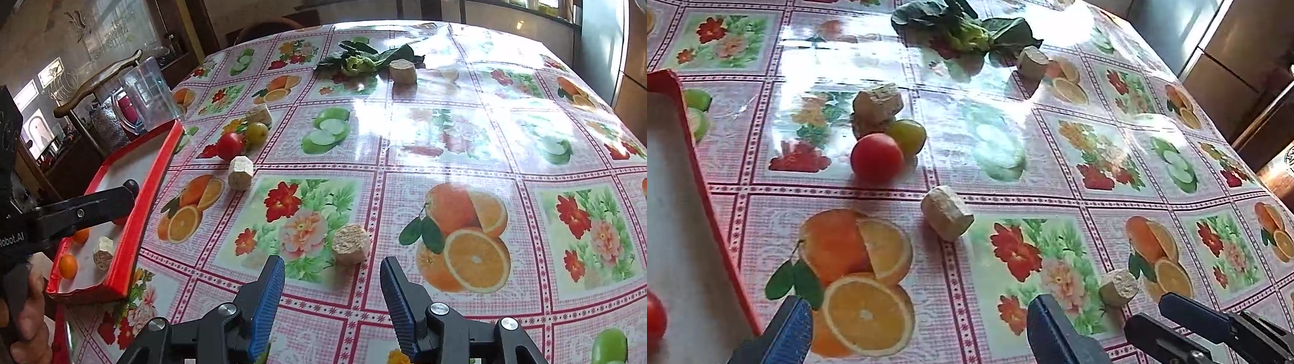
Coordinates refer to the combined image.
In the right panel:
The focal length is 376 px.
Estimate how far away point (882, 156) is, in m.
0.228
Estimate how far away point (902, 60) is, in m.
0.345
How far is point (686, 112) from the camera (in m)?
0.200
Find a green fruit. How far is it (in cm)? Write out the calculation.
Position in the image: (908, 135)
Edge pixels: (895, 120), (921, 149)
Size in pixels = sqrt((921 - 895)^2 + (149 - 120)^2) = 39 px
True size ≈ 2.7 cm
Distance from the camera = focal length * true size / size in pixels = 376 * 2.7 / 39 = 26.0 cm
